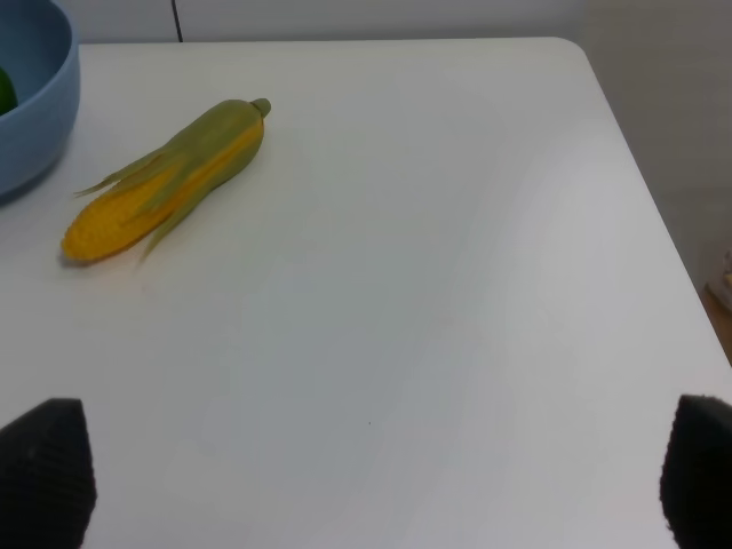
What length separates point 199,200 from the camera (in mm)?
493

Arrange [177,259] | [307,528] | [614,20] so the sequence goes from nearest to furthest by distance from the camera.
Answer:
[307,528] → [177,259] → [614,20]

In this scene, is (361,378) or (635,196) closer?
(361,378)

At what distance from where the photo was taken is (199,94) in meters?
0.588

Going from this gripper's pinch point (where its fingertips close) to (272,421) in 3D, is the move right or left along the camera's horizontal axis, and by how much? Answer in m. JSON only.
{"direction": "left", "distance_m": 0.056}

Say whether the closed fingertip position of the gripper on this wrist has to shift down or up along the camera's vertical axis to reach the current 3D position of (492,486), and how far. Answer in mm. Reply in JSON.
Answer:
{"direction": "down", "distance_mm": 79}

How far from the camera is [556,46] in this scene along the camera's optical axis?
2.076 feet

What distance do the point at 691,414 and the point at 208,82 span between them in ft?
1.821

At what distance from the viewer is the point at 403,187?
0.517m

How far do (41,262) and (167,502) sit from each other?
7.94 inches

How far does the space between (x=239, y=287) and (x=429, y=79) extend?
27.3cm

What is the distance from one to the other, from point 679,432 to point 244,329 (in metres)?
0.338

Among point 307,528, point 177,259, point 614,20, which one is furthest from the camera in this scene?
point 614,20

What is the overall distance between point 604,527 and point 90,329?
1.035 ft

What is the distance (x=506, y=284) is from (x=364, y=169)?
0.484 ft

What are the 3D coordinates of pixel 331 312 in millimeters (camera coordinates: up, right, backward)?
(-22, -21, -439)

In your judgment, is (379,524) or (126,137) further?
(126,137)

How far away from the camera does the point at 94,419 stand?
390 mm

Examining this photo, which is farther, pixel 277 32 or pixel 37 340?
pixel 277 32

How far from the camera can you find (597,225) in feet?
1.610

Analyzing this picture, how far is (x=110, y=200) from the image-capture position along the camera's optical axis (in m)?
0.456

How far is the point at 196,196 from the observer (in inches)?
19.14

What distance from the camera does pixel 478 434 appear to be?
1.263 ft

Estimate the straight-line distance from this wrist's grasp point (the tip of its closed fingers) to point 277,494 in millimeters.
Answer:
260

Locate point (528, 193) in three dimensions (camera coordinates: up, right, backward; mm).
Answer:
(63, 123, -512)

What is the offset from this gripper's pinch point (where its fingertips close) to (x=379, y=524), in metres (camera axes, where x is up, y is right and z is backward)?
(-0.094, 0.003, -0.232)

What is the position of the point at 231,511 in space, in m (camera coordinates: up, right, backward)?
(-0.119, -0.067, -0.355)
